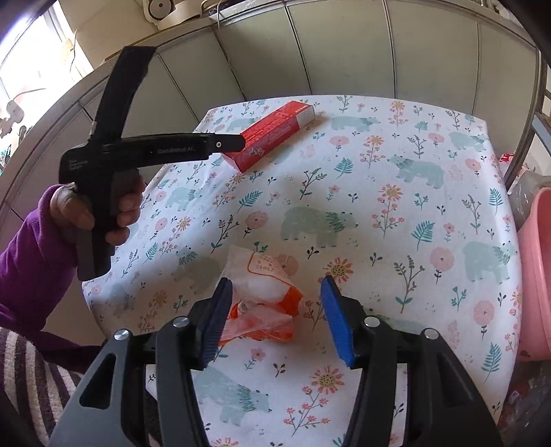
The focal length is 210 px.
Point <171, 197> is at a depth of 28 cm.
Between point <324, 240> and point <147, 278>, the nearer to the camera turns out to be point <324, 240>.
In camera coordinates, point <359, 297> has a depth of 14 cm.
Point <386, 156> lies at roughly 20 cm from the camera.
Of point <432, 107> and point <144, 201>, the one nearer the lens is point <432, 107>.
